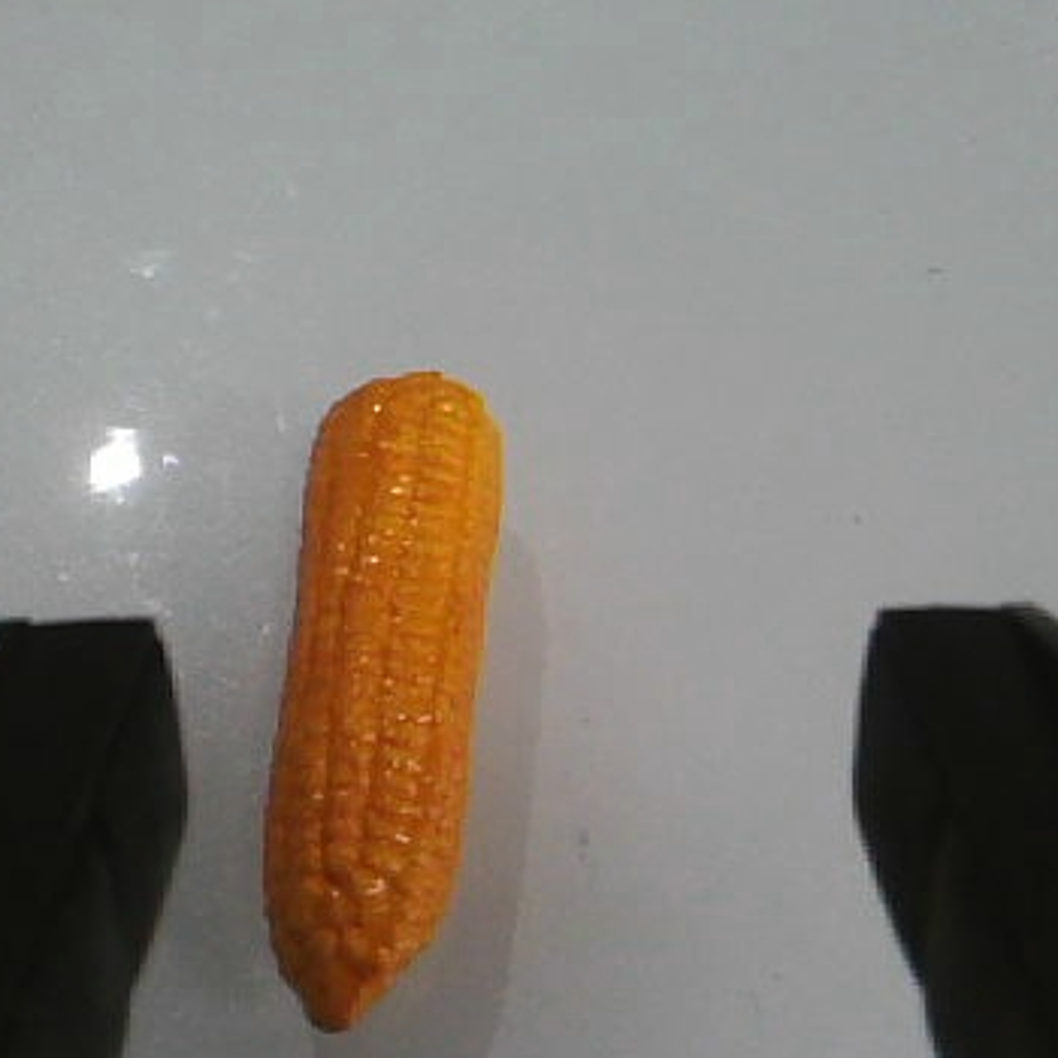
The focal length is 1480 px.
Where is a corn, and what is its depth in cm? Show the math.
Position in the image: (403, 494)
Edges: (339, 1028), (420, 374)
Size in the image = √((420 - 339)² + (1028 - 374)²) = 659 px
True size ≈ 13.4 cm
Distance = focal length × true size / size in the image = 1480 × 13.4 / 659 = 30.1 cm
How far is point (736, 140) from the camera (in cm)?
44.1
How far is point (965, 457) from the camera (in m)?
0.378
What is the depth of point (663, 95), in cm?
45.1
